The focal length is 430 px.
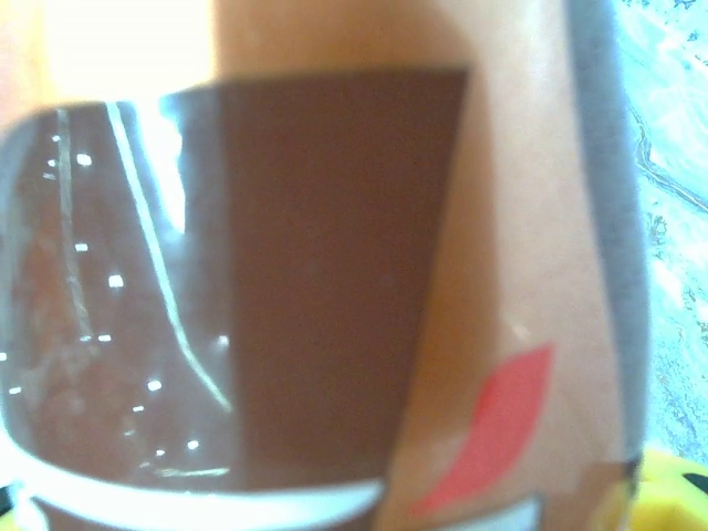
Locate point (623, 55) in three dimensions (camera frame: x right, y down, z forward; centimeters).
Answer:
(26.1, -20.5, 41.7)

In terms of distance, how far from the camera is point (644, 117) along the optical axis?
384 millimetres

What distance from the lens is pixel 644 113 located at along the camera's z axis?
38.7 cm

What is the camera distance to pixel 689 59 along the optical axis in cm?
41.2

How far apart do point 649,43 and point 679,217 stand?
0.654 ft

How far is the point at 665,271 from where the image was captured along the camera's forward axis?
0.324 m

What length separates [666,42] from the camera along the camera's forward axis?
1.386 feet

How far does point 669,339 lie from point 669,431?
0.064m

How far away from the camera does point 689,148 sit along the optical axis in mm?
369

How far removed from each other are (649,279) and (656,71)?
0.730ft

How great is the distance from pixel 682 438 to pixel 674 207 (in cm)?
18.0

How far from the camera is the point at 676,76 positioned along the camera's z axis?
0.404 metres

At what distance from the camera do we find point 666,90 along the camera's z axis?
0.397 m

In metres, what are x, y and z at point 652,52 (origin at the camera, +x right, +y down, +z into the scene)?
(0.289, -0.208, 0.417)

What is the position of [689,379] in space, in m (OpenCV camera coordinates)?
(0.228, 0.078, 0.292)

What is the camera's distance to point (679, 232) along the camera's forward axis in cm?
33.7
